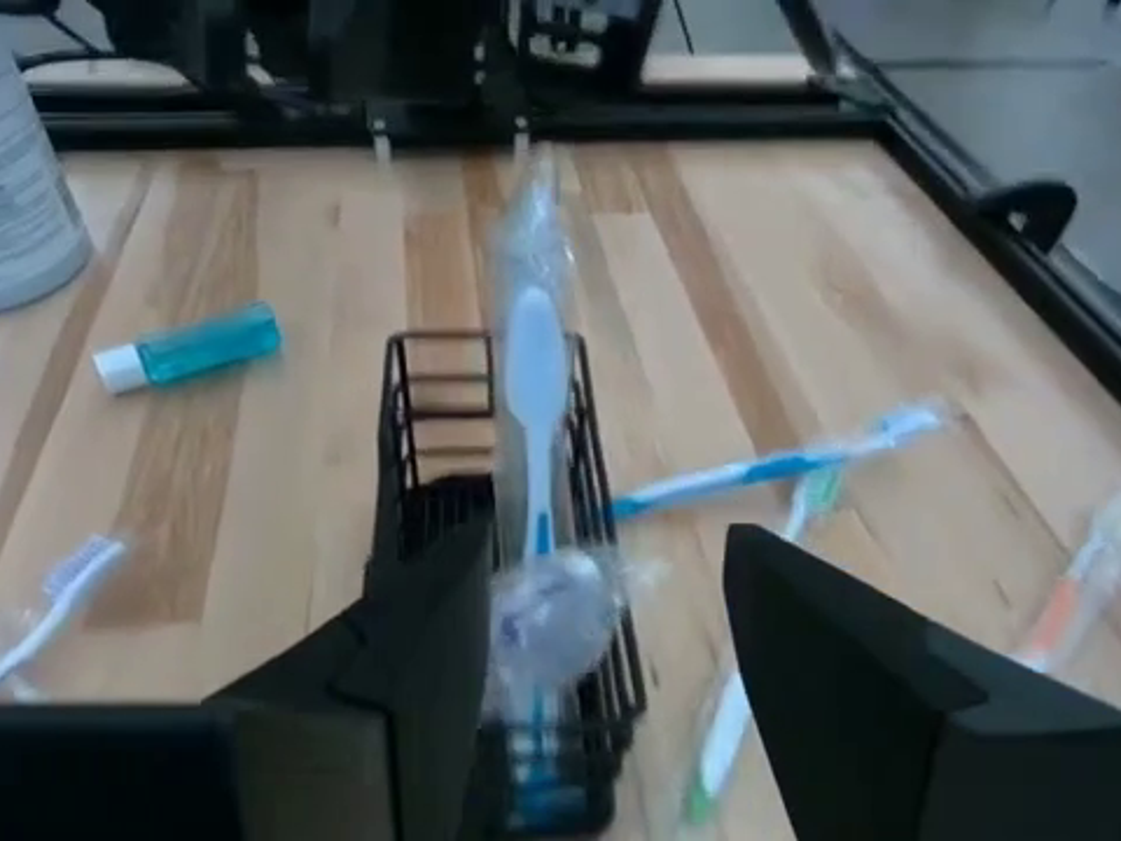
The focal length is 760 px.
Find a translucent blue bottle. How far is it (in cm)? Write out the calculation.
Position in the image: (176, 353)
Opposite edges: (101, 377), (273, 325)
Apparent size = √((273 - 101)² + (377 - 325)²) = 180 px
True size ≈ 8.8 cm
Distance from the camera = focal length · true size / apparent size = 760 · 8.8 / 180 = 37.2 cm
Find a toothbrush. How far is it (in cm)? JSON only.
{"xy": [533, 374], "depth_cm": 16.7}
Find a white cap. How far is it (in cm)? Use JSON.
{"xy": [120, 363], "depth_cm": 38.3}
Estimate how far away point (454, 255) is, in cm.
49.4
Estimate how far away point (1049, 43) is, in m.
3.288
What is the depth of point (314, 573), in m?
0.328
